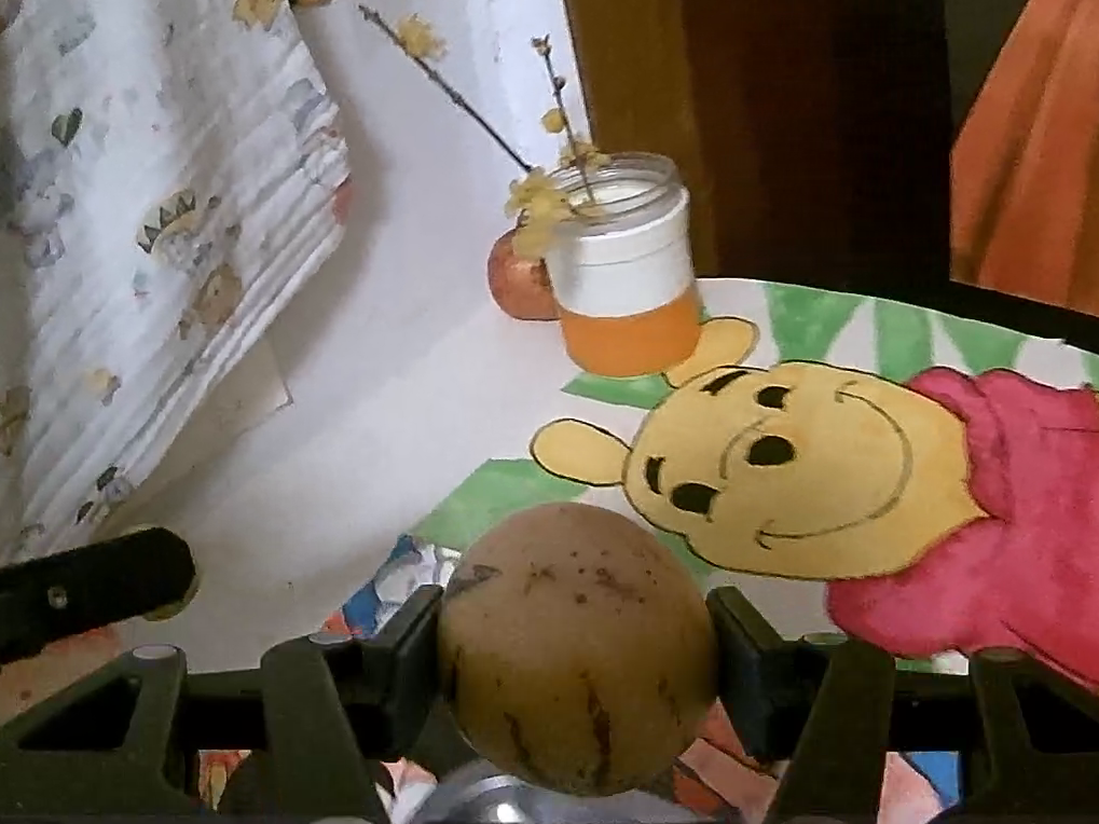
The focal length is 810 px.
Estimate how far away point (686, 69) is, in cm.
43.0
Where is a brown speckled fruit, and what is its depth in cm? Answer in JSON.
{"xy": [578, 658], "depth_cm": 11.0}
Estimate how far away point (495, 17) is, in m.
0.48
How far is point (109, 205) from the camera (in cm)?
31.7
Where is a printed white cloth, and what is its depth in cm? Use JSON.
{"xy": [27, 162], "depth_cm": 28.8}
